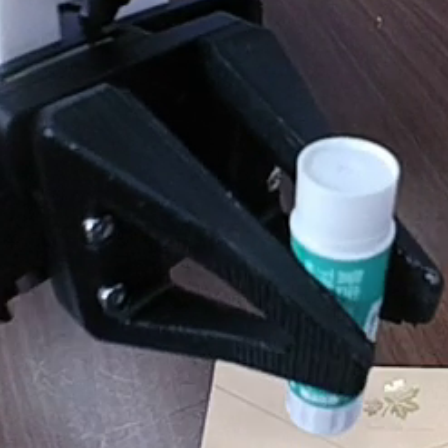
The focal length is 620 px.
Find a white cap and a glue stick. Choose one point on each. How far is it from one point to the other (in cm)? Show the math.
White cap: at (347, 176), depth ≈ 10.5 cm
Glue stick: at (343, 227), depth ≈ 10.4 cm
Gap in the image plane ≈ 0.9 cm
Depth gap = 10.5 - 10.4 = 0.1 cm
Total distance = √(gap in the image plane² + depth gap²) = √(0.9² + 0.1²) = 0.9 cm
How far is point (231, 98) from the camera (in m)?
0.141
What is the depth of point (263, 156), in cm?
15.5
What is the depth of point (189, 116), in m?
0.148
